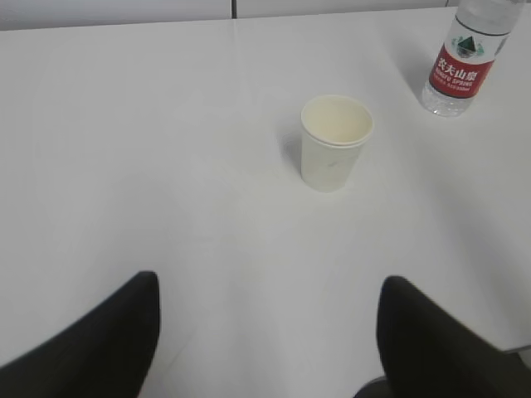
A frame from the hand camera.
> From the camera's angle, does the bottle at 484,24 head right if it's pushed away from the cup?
yes
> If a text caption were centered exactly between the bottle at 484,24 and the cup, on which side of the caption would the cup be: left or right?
left
